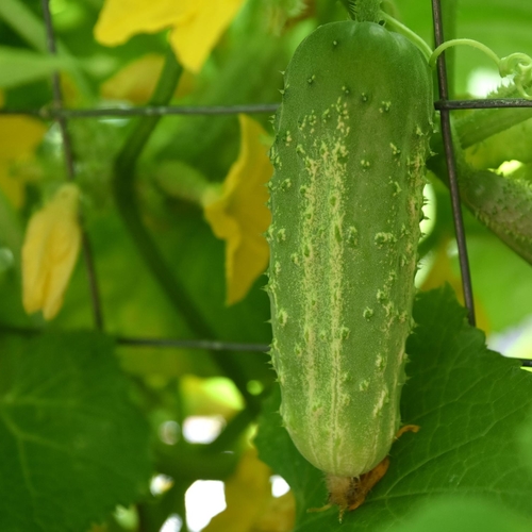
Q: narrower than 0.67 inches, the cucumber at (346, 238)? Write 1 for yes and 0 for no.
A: 0
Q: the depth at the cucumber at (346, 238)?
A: 12.4 inches.
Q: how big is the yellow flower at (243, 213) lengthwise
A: 2.3 inches.
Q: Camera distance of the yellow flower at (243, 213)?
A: 16.1 inches.
